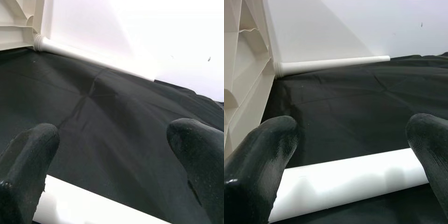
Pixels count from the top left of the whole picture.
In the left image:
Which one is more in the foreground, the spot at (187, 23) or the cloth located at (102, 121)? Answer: In the depth comparison of the spot at (187, 23) and the cloth located at (102, 121), the closer one is the cloth located at (102, 121).
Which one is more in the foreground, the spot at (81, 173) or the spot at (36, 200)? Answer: In the depth comparison of the spot at (81, 173) and the spot at (36, 200), the closer one is the spot at (36, 200).
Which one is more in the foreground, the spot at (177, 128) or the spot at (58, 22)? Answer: In the depth comparison of the spot at (177, 128) and the spot at (58, 22), the closer one is the spot at (177, 128).
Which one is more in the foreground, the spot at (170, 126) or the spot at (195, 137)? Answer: In the depth comparison of the spot at (170, 126) and the spot at (195, 137), the closer one is the spot at (195, 137).
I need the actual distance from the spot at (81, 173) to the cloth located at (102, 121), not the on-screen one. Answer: The distance separating the spot at (81, 173) and the cloth located at (102, 121) is roughly 4.2 inches.
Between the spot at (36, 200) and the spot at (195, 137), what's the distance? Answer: The real-world distance between the spot at (36, 200) and the spot at (195, 137) is approximately 2.8 inches.
